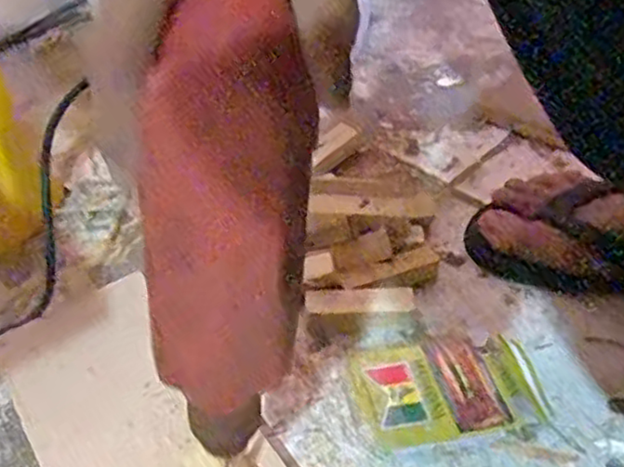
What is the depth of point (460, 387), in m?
0.438
